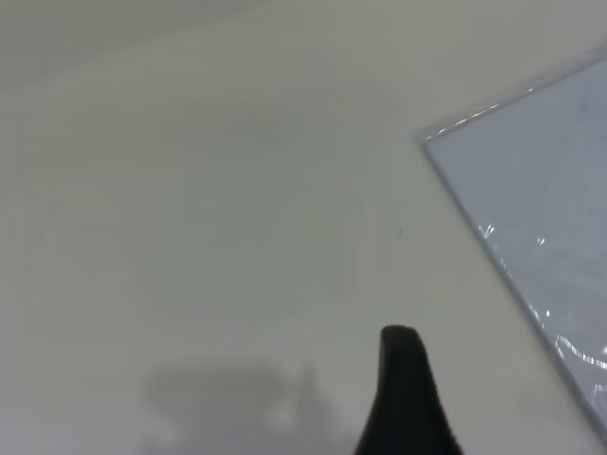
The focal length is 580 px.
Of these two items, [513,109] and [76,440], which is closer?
[76,440]

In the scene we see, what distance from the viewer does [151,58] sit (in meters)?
0.526

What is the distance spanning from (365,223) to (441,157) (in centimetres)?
9.3

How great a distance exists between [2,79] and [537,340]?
503 millimetres

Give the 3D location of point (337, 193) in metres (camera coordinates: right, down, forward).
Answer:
(0.023, -0.035, 0.501)

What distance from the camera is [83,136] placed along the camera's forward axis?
49.7 cm

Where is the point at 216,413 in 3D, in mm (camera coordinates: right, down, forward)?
(-70, 135, 438)

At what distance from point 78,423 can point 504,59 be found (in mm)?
481

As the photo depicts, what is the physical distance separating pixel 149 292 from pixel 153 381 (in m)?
0.069

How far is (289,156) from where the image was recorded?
50.8 cm

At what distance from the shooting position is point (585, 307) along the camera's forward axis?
484 mm

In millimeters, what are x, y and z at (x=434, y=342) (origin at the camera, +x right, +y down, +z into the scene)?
(100, 87, 468)

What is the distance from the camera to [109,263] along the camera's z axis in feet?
1.525

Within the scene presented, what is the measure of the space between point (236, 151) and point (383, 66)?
161 mm

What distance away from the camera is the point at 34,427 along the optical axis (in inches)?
16.72

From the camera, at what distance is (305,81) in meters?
0.532

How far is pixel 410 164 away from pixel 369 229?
0.073 m

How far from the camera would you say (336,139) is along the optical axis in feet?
1.694

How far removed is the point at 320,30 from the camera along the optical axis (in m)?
0.549
